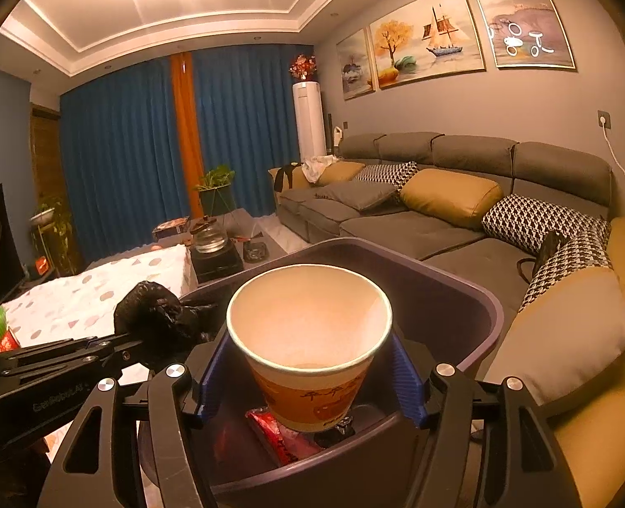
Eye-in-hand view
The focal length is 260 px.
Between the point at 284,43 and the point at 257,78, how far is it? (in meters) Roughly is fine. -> 0.7 m.
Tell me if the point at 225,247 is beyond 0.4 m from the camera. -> Yes.
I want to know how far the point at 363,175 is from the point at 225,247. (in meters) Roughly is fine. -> 1.5 m.
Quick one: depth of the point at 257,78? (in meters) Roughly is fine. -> 2.7 m.
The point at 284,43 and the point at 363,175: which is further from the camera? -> The point at 284,43.
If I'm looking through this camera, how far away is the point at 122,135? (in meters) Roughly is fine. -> 2.3 m.
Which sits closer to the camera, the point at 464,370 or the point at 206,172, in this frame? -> The point at 464,370.
